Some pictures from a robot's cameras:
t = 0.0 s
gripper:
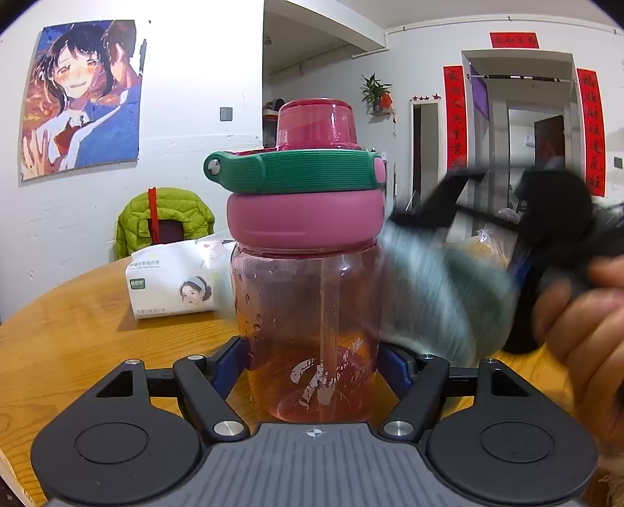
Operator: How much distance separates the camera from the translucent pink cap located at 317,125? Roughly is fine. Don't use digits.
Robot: Ten centimetres
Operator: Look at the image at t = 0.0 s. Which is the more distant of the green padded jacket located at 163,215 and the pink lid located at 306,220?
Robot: The green padded jacket
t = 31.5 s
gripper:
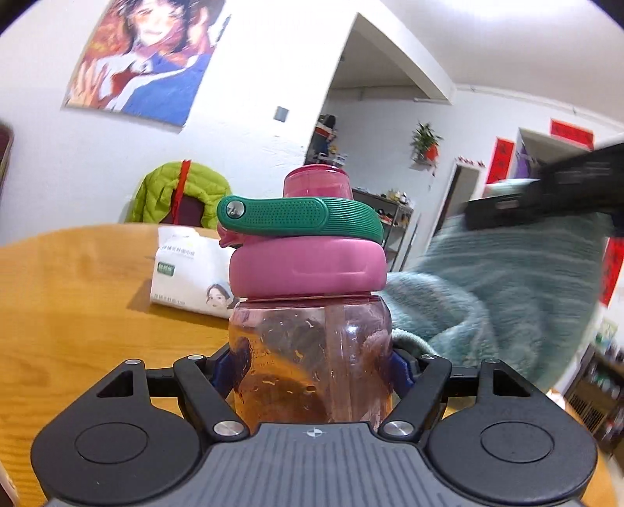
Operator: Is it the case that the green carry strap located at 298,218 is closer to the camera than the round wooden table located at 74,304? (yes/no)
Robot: Yes
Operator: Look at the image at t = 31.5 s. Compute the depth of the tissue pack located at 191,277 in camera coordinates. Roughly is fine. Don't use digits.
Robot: Thirty-one centimetres
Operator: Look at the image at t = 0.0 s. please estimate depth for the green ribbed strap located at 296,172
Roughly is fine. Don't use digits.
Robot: Nine centimetres
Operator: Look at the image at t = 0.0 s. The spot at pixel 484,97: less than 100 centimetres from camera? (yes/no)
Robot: No
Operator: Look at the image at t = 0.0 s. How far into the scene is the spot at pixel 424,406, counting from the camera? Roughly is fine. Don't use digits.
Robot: Seven centimetres
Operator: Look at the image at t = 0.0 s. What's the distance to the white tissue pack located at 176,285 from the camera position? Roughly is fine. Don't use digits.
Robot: Thirty-one centimetres
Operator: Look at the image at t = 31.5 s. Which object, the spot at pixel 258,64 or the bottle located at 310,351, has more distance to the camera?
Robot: The spot at pixel 258,64
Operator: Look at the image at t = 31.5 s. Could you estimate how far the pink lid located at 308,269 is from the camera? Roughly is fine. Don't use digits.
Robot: Ten centimetres
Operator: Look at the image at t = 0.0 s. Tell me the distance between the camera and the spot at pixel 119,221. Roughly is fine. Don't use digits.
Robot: One hundred fourteen centimetres
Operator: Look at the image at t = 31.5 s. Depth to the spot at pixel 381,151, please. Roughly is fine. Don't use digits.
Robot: Three hundred twelve centimetres
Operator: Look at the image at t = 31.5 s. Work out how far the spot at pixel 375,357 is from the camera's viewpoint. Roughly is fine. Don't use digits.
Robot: Eleven centimetres
